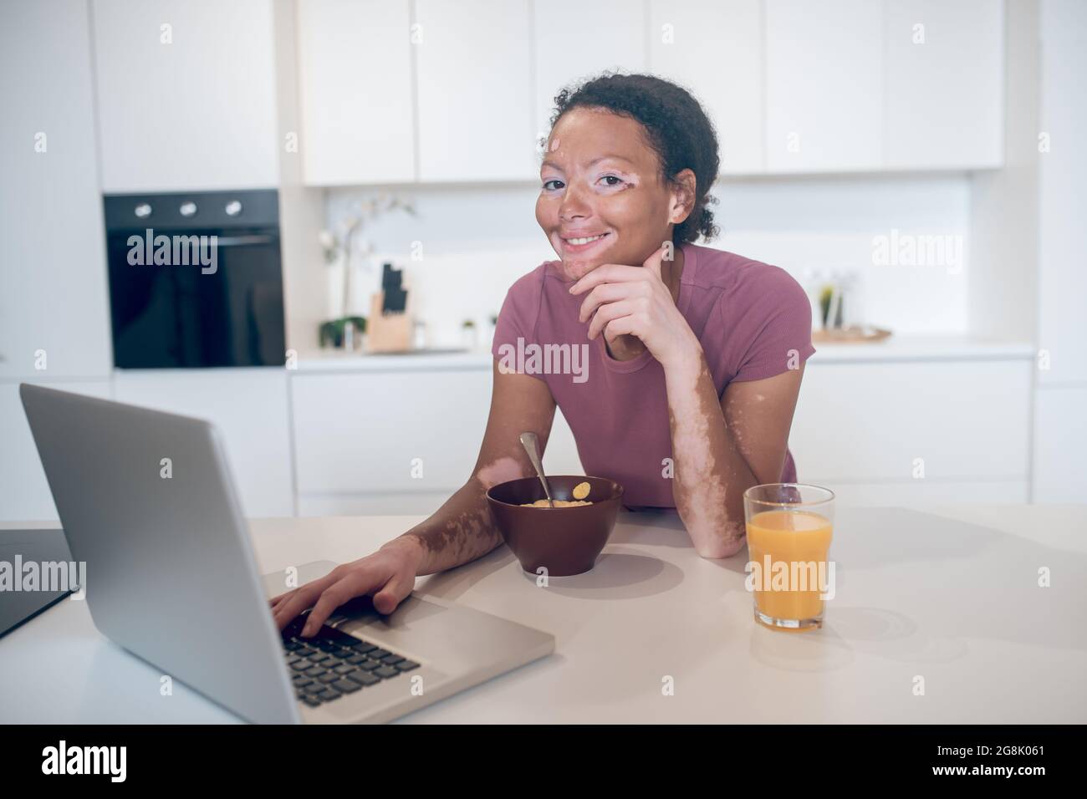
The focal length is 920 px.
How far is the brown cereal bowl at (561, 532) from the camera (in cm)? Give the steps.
Edge pixels: (487, 502), (621, 502)
Actual size across the line of sight ≈ 14.4 cm
Size in pixels = 621 − 487 = 134 px
Distance = focal length × actual size / size in pixels = 920 × 14.4 / 134 = 98.9 cm
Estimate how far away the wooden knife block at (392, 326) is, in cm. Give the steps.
Edge pixels: (380, 292), (380, 353)
Actual size across the line of sight ≈ 20.4 cm
Size in pixels = 353 − 292 = 61 px
Distance = focal length × actual size / size in pixels = 920 × 20.4 / 61 = 307.7 cm
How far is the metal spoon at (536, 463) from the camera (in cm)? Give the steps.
Edge pixels: (522, 433), (554, 506)
Actual size across the line of sight ≈ 9.7 cm
Size in pixels = √((554 − 522)² + (506 − 433)²) = 80 px
Distance = focal length × actual size / size in pixels = 920 × 9.7 / 80 = 111.5 cm
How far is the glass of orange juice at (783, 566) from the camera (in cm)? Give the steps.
Edge pixels: (789, 483), (789, 631)
Actual size across the line of sight ≈ 14.0 cm
Size in pixels = 631 − 483 = 148 px
Distance = focal length × actual size / size in pixels = 920 × 14.0 / 148 = 87.0 cm
